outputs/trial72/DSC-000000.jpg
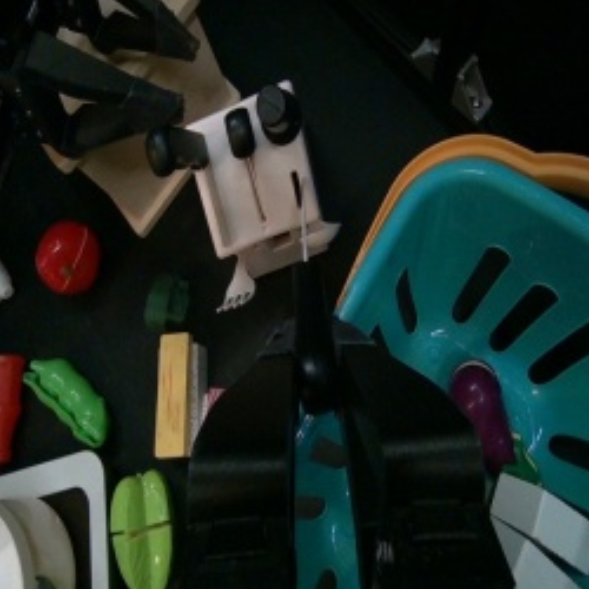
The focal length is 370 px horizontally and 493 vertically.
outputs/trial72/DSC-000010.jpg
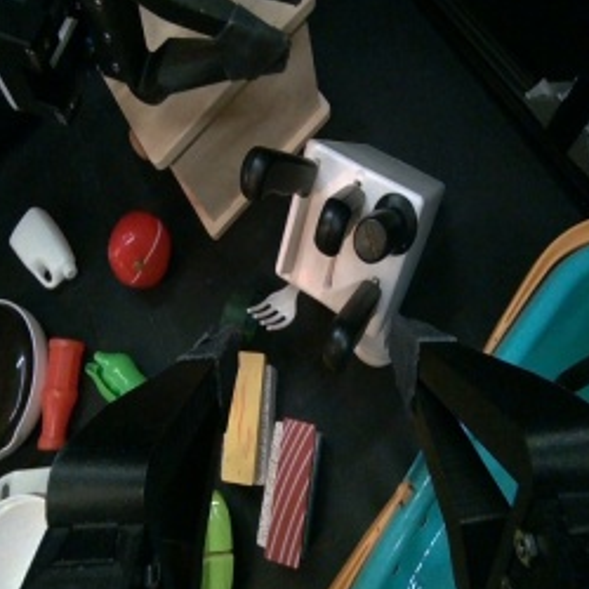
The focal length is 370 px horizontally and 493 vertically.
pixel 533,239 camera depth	11.3 inches.
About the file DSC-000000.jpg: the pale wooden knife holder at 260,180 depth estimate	8.9 inches.
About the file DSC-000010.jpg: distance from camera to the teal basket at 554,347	9.2 inches.
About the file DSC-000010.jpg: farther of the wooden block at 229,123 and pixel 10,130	Pixel 10,130.
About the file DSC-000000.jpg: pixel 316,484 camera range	10.3 inches.
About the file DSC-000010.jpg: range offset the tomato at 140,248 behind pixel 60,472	9.7 inches.
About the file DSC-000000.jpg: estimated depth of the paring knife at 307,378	4.3 inches.
